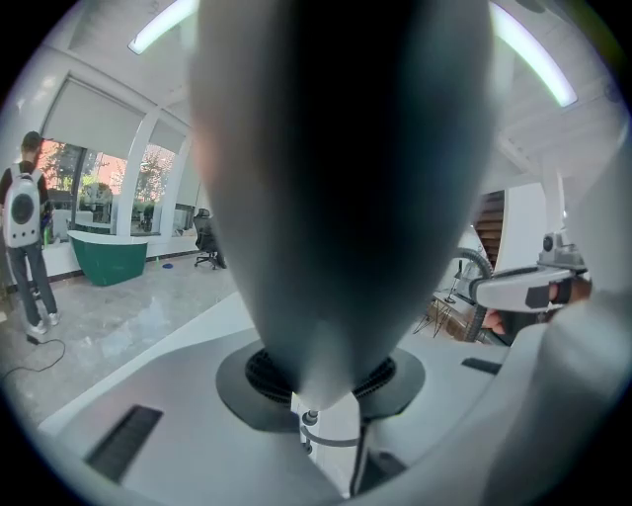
**Question:** Is it the case that point (x=191, y=269) is closer to the camera than point (x=426, y=329)?
**Answer:** No

**Question:** How far would I have to move to get from point (x=426, y=329) to point (x=200, y=277) in a straight line, in m? No need to be exact. Tell me briefly.
**Answer:** Estimated: 4.0 meters.

**Question:** ok so point (x=190, y=233) and point (x=191, y=265), which one is further away from the camera in this shot
Tell me briefly.
**Answer:** Point (x=190, y=233).

**Question:** Give me the range from the camera to point (x=246, y=315). (in m) No need to be exact. Answer in a sentence.
**Answer:** I'd say 1.0 meters.

**Question:** For this image, determine the depth of point (x=434, y=335). (in m) No need to be exact. Answer in a sentence.
**Answer:** The camera is 1.8 meters from point (x=434, y=335).

**Question:** I need the actual distance from point (x=190, y=233) to point (x=191, y=265), not the on-screen one. (in m) No need to be exact. Tell me briefly.
**Answer:** ~1.0 meters

